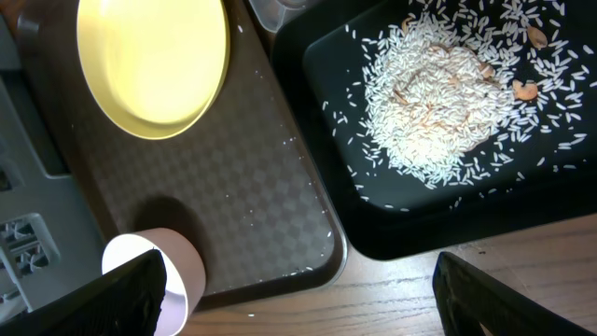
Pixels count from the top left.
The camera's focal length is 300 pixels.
* **the small white cup distance (gripper tips):** 281 mm
* **range to the dark brown serving tray located at [220, 183] from gripper tips:** 229 mm
* **the black tray located at [390, 233] distance along gripper axis:** 133 mm
* **the black tray located at [390, 233] horizontal side vs hand:** right
